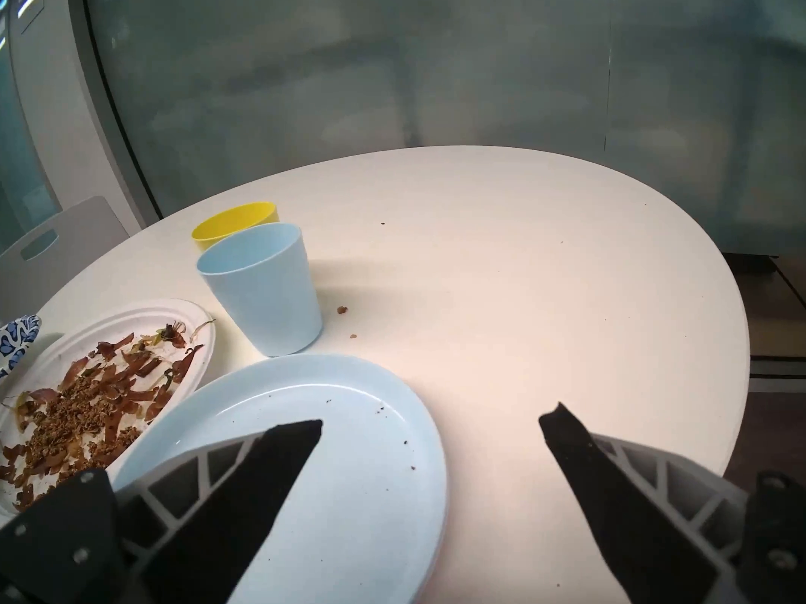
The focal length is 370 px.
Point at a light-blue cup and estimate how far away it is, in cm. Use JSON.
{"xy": [256, 271], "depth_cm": 22.3}
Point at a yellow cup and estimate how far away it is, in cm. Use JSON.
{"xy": [249, 211], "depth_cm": 33.0}
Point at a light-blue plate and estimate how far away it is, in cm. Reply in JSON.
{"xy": [346, 557], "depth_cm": 15.9}
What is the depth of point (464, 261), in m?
0.358
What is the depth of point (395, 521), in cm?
16.8
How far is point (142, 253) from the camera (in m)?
0.531
